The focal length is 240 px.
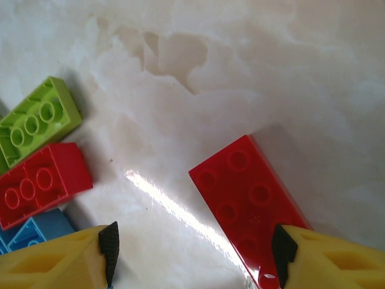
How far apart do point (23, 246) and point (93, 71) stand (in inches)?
4.74

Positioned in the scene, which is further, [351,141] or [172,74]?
[172,74]

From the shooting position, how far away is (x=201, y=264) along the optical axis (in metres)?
0.130

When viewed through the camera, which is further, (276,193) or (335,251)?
(276,193)

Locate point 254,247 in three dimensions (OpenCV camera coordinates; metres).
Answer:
(0.027, 0.044, 0.102)

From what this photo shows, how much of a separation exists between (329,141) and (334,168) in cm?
1.2

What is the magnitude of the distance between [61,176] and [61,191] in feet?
0.049

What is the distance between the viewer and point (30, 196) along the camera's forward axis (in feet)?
0.474

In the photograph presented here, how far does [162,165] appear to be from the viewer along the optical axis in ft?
0.444

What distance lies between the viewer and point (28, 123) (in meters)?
0.156

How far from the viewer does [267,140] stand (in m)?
0.115

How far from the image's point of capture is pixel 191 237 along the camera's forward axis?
131 mm

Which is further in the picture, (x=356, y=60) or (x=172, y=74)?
(x=172, y=74)

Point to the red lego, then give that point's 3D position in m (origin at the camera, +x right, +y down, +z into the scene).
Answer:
(245, 202), at (0.023, 0.025, 0.102)

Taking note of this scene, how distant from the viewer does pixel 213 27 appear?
0.399 feet

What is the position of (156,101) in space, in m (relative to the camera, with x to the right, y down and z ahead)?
(-0.021, -0.024, 0.135)

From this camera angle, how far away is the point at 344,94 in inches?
4.06

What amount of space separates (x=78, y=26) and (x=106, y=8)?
0.077ft
